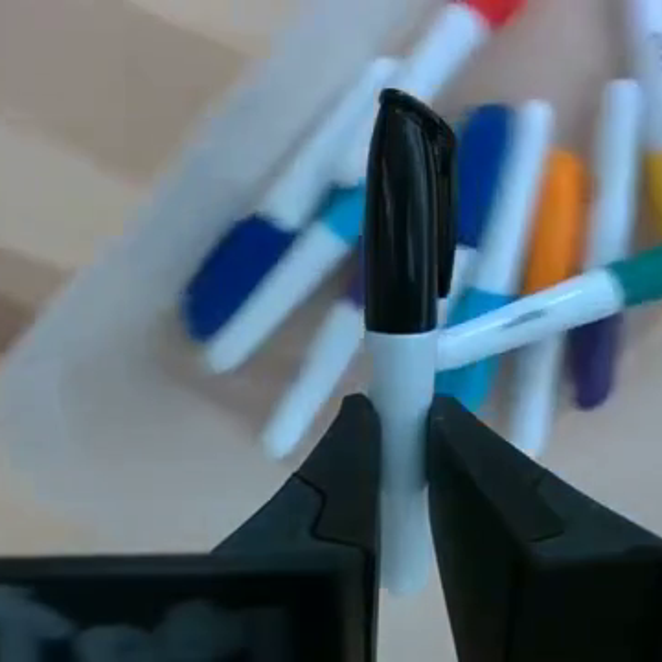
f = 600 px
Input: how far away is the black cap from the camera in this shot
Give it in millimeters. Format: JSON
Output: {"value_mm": 94}
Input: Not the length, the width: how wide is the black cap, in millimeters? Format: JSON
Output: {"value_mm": 14}
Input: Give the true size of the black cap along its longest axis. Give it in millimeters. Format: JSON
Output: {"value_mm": 37}
